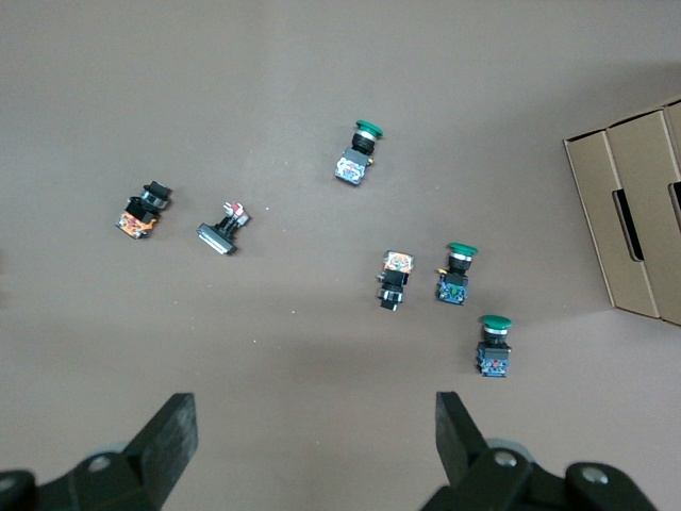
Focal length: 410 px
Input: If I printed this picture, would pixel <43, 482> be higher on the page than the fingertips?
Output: no
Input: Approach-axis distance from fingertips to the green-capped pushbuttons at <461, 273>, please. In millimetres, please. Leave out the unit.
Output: 386
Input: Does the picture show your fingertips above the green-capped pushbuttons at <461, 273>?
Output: no
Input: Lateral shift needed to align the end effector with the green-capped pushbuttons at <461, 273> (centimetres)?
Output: 17.2 to the right
